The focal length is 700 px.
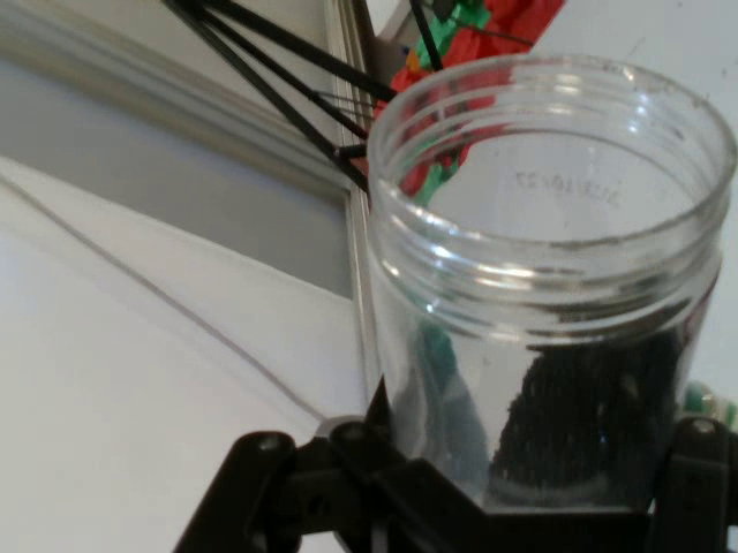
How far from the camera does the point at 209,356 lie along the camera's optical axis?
790mm

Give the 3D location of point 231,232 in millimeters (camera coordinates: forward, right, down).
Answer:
(970, -192, -61)

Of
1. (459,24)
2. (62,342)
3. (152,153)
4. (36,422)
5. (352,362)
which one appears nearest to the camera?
(36,422)

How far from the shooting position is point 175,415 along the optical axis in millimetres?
715

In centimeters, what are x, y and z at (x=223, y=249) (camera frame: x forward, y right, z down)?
(93.3, -19.5, -3.6)

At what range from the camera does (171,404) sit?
72.1 cm

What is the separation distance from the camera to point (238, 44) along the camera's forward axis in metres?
0.930

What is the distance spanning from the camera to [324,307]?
967 millimetres

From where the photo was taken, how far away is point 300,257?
1019 millimetres

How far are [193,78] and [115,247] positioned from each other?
0.374 metres

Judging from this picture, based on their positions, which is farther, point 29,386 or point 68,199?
point 68,199

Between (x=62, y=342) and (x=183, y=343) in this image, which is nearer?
(x=62, y=342)

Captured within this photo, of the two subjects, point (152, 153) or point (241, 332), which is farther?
point (152, 153)

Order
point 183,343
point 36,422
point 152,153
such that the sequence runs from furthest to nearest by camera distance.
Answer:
1. point 152,153
2. point 183,343
3. point 36,422

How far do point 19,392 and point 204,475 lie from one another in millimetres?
187

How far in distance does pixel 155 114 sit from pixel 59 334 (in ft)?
1.552

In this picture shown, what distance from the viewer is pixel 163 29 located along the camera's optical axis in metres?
1.181

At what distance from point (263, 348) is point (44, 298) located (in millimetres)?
246

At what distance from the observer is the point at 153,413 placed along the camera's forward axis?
0.704 m

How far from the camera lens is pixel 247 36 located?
1335 mm

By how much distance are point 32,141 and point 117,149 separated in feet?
0.362

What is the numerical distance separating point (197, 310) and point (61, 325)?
0.155 m

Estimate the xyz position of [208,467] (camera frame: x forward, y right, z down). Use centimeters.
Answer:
(69.3, -15.9, 18.9)
